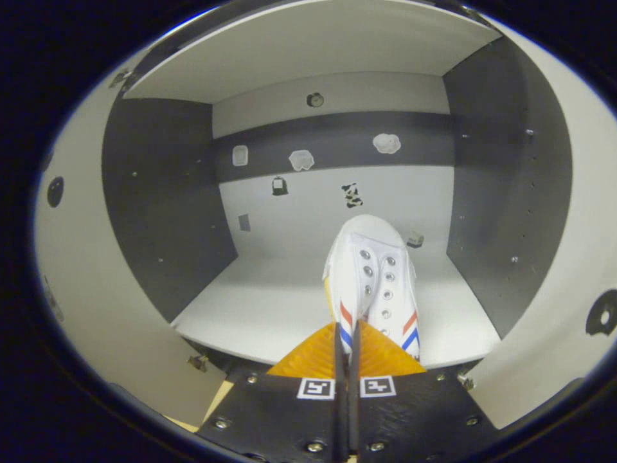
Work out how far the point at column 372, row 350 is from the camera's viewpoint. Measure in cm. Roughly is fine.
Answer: 9
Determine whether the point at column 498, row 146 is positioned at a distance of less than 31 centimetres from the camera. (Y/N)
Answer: Y
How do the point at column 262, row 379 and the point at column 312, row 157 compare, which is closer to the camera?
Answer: point at column 262, row 379
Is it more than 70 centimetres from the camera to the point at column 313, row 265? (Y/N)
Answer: N
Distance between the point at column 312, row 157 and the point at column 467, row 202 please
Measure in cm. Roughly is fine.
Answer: 29
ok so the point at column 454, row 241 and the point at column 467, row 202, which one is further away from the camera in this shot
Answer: point at column 454, row 241
